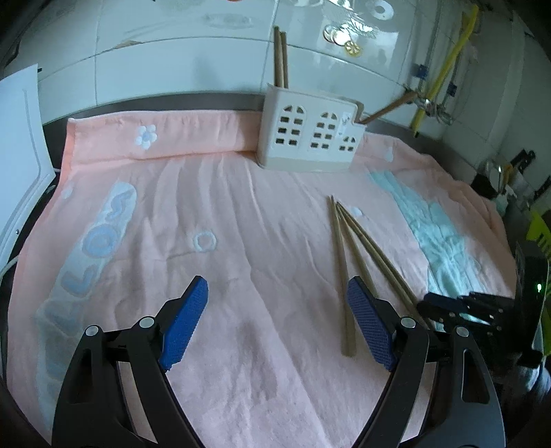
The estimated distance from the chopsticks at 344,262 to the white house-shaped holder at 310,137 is 215 mm.
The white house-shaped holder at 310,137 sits 334 mm from the camera.
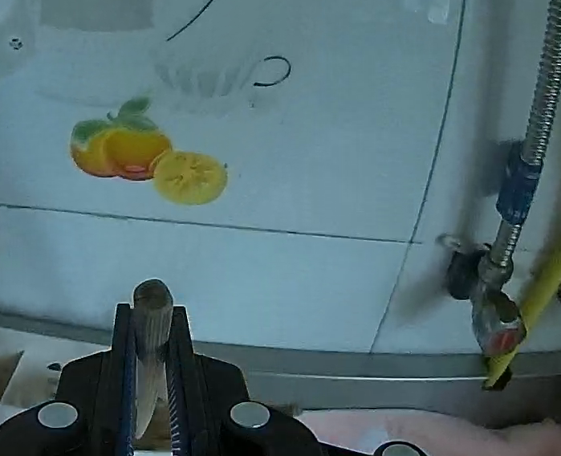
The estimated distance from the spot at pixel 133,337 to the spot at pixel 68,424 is 38 mm.
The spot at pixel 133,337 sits 107 mm from the camera.
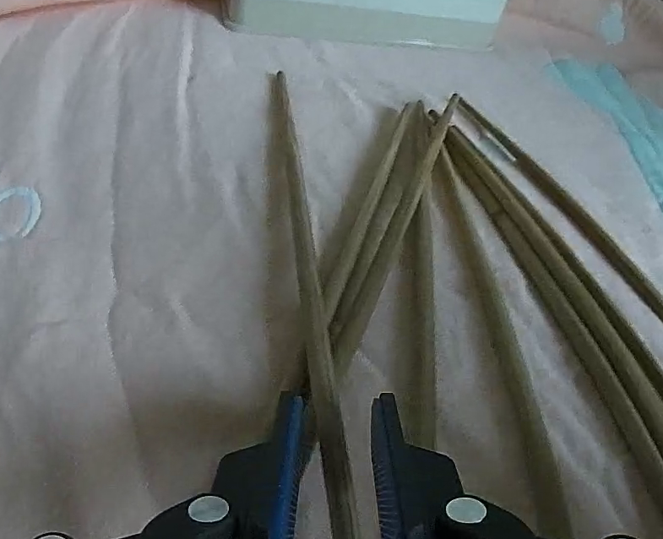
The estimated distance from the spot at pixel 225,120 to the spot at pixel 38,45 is 143 mm.
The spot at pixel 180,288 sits 163 mm from the camera.
